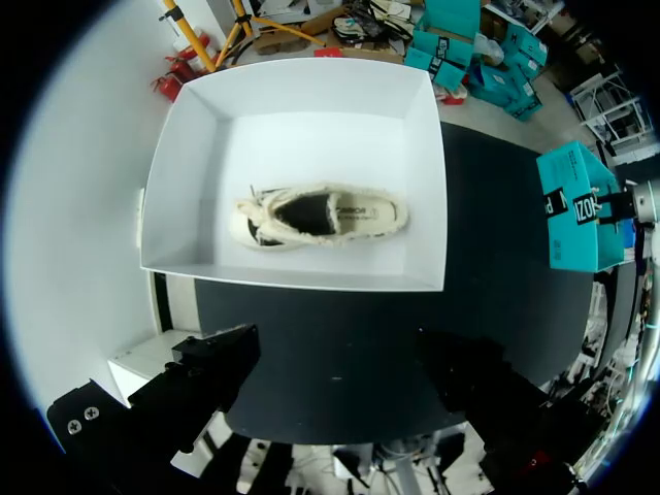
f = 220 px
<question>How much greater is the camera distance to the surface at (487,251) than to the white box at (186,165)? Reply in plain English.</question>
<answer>The difference in camera distance, the surface at (487,251) minus the white box at (186,165), is 67mm.</answer>
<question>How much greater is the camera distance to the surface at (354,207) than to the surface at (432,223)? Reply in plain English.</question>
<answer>The difference in camera distance, the surface at (354,207) minus the surface at (432,223), is 84mm.</answer>
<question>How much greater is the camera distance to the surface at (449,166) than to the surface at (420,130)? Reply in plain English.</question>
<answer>The difference in camera distance, the surface at (449,166) minus the surface at (420,130), is 85mm.</answer>
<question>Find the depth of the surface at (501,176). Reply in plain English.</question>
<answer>Relative to the camera, the surface at (501,176) sits at a depth of 346mm.</answer>
